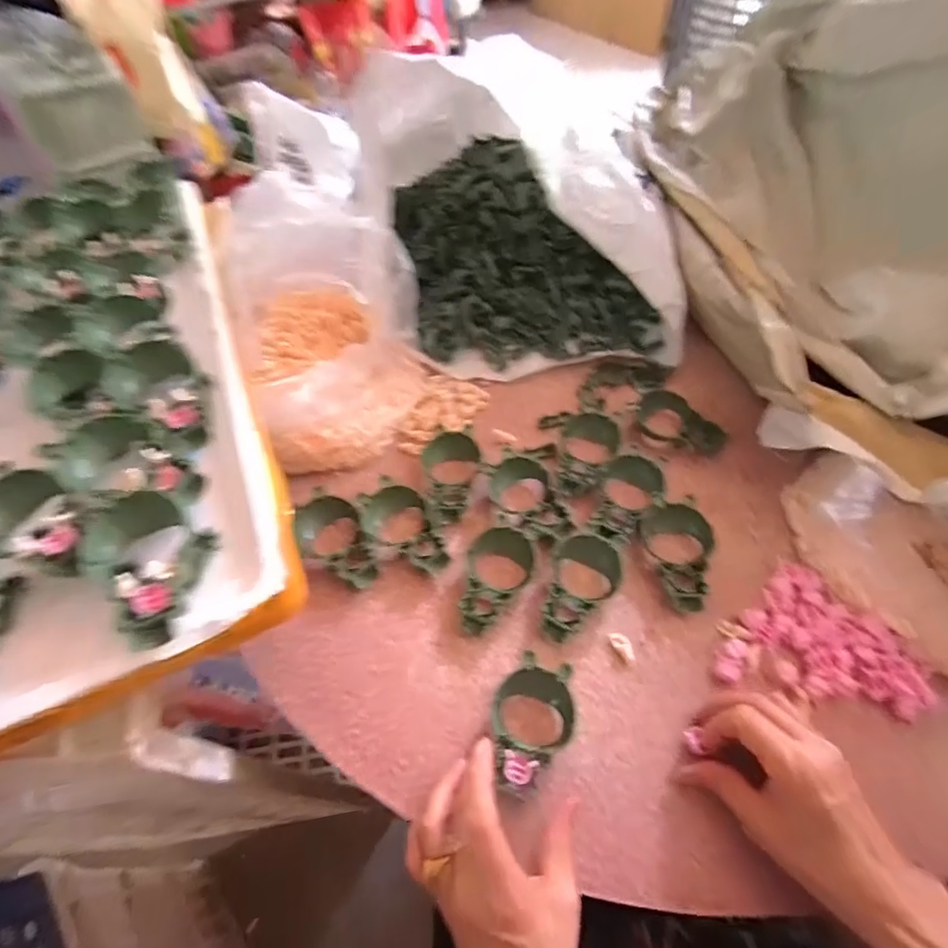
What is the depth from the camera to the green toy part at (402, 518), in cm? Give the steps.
Opposite edges: (358, 498), (446, 566)
Real size across the line of sight ≈ 10.0 cm
Size in pixels = √((446 - 358)² + (566 - 498)²) = 111 px
Focal length ≈ 520 px
Distance = focal length × real size / size in pixels = 520 × 10.0 / 111 = 46.8 cm
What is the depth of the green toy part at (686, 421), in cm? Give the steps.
Opposite edges: (635, 405), (726, 441)
Real size across the line of sight ≈ 10.1 cm
Size in pixels = √((726 - 635)² + (441 - 405)²) = 98 px
Distance = focal length × real size / size in pixels = 520 × 10.1 / 98 = 53.6 cm
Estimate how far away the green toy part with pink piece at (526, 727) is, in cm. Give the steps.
Opposite edges: (528, 652), (528, 794)
Real size across the line of sight ≈ 10.2 cm
Size in pixels = 794 - 652 = 142 px
Distance = focal length × real size / size in pixels = 520 × 10.2 / 142 = 37.4 cm
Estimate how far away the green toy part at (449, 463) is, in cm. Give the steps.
Opposite edges: (468, 434), (442, 520)
Real size across the line of sight ≈ 8.6 cm
Size in pixels = √((468 - 442)² + (520 - 434)²) = 90 px
Distance = focal length × real size / size in pixels = 520 × 8.6 / 90 = 49.7 cm
